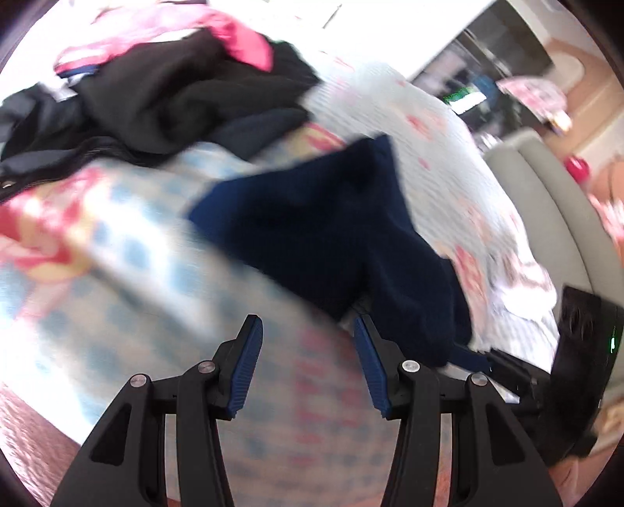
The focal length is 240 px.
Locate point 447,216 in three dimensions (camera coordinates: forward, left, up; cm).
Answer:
(44.9, -30.3, 9.0)

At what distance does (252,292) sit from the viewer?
155 millimetres

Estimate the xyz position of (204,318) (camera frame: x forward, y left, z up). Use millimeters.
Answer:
(131, 61, -35)

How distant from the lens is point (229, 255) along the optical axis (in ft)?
0.51

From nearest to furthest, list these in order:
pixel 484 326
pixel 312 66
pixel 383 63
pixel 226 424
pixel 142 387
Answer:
1. pixel 142 387
2. pixel 226 424
3. pixel 484 326
4. pixel 312 66
5. pixel 383 63

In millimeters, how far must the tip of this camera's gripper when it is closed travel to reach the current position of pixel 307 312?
45

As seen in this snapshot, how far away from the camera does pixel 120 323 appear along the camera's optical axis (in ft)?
0.32

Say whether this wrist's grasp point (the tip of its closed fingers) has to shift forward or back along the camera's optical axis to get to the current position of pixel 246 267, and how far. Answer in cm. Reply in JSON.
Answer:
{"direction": "forward", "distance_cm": 3.0}

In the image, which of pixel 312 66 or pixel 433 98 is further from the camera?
pixel 433 98

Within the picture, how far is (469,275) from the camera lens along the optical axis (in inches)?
15.73

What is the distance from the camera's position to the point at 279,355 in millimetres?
151

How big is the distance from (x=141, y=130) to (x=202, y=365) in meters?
0.18

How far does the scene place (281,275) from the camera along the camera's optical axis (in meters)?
0.17

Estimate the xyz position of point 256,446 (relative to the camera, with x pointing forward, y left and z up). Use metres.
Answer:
(0.114, 0.031, -0.118)

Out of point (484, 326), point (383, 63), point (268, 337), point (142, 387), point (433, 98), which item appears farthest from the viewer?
point (433, 98)

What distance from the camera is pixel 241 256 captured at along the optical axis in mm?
158

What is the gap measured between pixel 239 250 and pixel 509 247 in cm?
81.5

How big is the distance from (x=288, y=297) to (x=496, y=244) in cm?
70.9

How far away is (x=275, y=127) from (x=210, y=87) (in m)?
0.09

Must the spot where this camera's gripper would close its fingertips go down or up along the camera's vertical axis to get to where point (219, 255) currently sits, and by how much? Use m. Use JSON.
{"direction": "up", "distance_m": 0.037}

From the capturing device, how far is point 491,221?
0.61m

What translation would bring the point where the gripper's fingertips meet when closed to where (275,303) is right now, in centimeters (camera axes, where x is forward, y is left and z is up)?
(3.2, 2.1, 0.4)

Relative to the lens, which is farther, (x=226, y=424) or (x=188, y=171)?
(x=188, y=171)

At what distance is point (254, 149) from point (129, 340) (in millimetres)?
200

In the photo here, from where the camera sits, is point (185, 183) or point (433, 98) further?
point (433, 98)

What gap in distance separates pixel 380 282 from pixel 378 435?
5.54 inches

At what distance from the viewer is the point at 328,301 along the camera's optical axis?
0.17 m
